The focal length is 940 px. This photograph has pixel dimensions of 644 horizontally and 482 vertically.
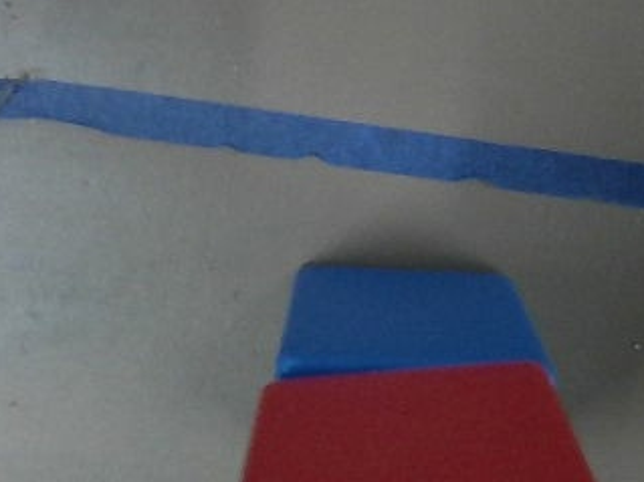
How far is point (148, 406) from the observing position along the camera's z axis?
221 millimetres

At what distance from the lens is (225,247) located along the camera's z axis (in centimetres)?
20.9

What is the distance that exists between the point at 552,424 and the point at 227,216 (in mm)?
92

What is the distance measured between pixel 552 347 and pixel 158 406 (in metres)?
0.09

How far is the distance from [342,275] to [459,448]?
72 millimetres

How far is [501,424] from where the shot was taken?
0.467 ft

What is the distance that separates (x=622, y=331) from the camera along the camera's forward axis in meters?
0.21

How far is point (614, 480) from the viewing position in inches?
8.77

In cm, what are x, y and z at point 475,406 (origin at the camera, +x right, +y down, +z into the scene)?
(2.4, 2.6, 14.9)

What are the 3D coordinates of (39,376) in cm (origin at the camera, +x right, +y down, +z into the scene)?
(-6.5, 3.1, 22.0)

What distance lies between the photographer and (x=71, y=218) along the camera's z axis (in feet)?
0.68

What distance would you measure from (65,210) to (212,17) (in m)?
0.05

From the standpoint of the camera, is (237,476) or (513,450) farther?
(237,476)

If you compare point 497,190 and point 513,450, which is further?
point 497,190

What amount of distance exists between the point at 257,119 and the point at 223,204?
0.066 ft

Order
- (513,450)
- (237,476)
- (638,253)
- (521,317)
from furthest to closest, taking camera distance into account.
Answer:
(237,476), (638,253), (521,317), (513,450)

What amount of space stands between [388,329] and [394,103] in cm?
5.0

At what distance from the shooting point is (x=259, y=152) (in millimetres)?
202

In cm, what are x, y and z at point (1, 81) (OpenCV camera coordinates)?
(-6.7, -3.3, 19.9)

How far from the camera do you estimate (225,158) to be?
0.664ft

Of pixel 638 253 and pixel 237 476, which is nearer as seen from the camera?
pixel 638 253

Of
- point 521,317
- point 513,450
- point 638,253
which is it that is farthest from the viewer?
point 638,253

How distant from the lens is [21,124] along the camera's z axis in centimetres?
20.2
